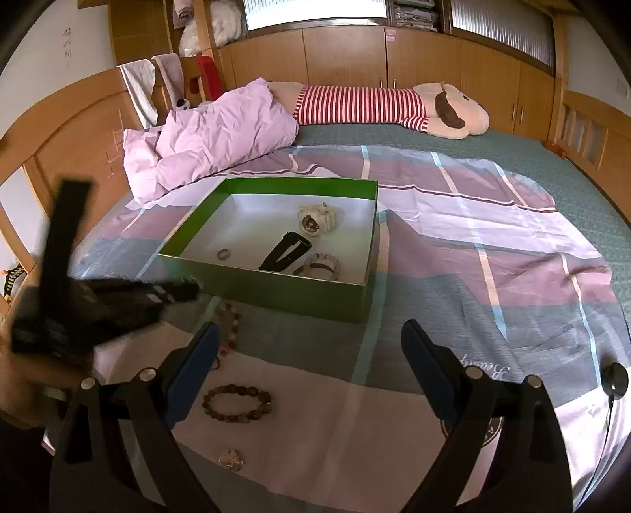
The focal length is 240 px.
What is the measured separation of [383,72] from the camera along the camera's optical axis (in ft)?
2.809

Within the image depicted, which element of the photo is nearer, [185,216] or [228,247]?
[228,247]

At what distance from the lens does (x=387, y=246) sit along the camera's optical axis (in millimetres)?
343

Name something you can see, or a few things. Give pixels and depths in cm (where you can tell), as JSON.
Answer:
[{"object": "ring", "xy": [223, 255]}, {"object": "brown bead bracelet", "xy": [237, 401]}, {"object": "box", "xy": [276, 292], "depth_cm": 25.8}, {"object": "striped shirt", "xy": [363, 103], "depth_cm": 80.0}, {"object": "crumpled pink quilt", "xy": [209, 146], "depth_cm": 56.5}, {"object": "white watch", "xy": [318, 219], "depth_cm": 35.2}]

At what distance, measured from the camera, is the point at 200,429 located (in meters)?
0.185

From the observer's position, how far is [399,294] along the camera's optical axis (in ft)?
0.929

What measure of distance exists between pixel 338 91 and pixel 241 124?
0.485 meters

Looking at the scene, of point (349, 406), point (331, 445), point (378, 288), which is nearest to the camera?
point (331, 445)

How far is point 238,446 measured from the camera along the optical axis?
17.3 cm

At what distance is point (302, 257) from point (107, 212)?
63.7 centimetres

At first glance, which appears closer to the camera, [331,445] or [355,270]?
[331,445]

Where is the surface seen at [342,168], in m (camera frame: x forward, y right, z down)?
(0.548, 0.072, -0.210)

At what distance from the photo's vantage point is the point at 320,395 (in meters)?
0.209

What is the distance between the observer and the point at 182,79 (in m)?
0.682

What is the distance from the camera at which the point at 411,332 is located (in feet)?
0.319

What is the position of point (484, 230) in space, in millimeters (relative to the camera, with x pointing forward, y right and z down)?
(347, 304, -46)

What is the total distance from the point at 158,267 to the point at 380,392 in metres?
0.395

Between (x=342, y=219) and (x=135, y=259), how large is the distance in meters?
0.411
